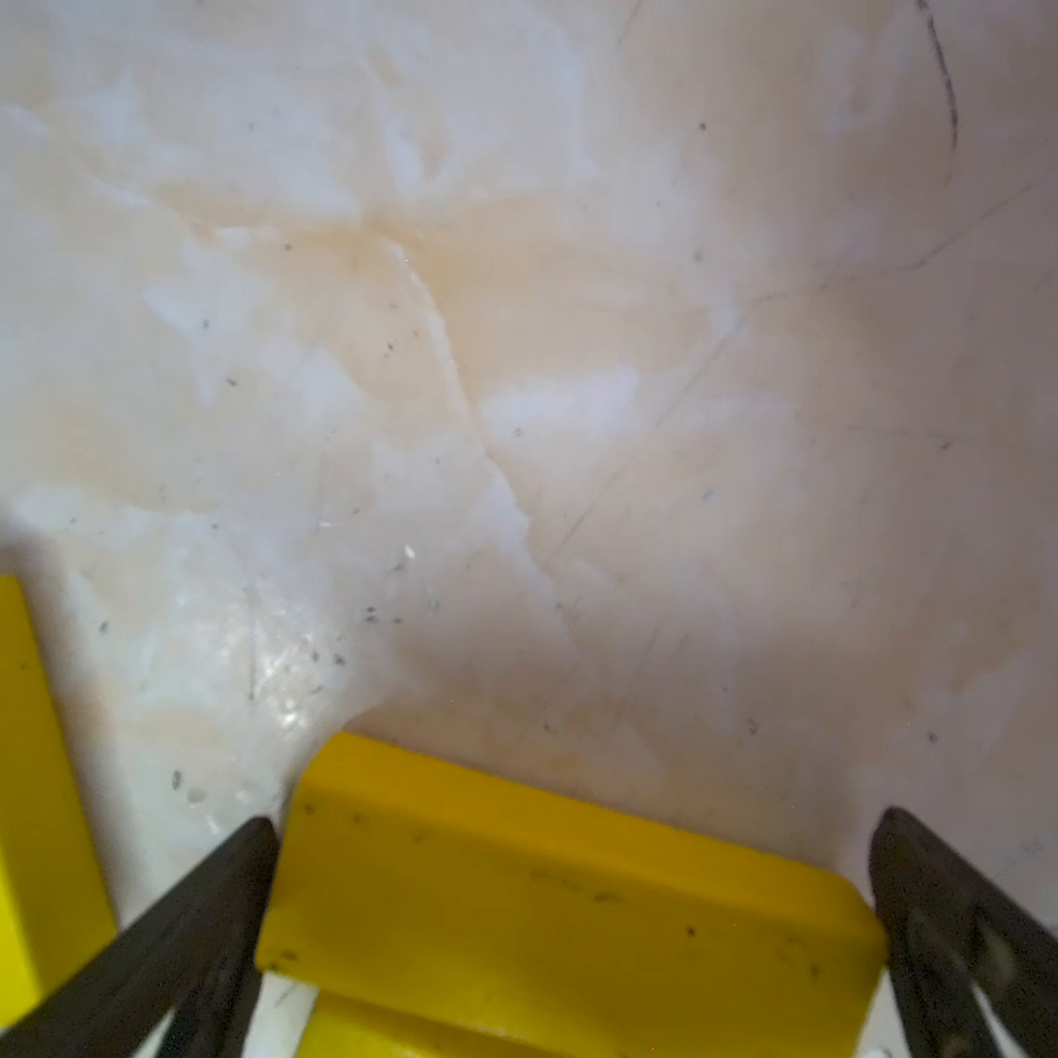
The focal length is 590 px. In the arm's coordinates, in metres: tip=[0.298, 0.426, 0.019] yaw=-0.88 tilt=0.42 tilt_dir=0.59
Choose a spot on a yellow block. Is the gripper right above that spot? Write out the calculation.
Yellow block: at (500, 909)
Where the gripper would land: (559, 862)
Gap right in the picture: about -0.008 m
Gap up in the picture: about -0.001 m
Picture right, in the arm's axes = (cos(yaw), sin(yaw)) = (cos(-0.88), sin(-0.88)) = (0.637, -0.771)
Picture up, in the arm's axes = (-sin(yaw), cos(yaw)) = (0.771, 0.637)
Move = gap right * picture right + gap up * picture up = -0.008 * (0.637, -0.771) + (-0.001) * (0.771, 0.637) = (-0.006, 0.006) m
New position = tip + move = (0.298, 0.426) + (-0.006, 0.006) = (0.292, 0.432) m
Distance to move = sqrt((-0.006)^2 + 0.006^2) = 0.008 m
Lined up (within 0.02 m)? 0.008 < 0.02, so yes
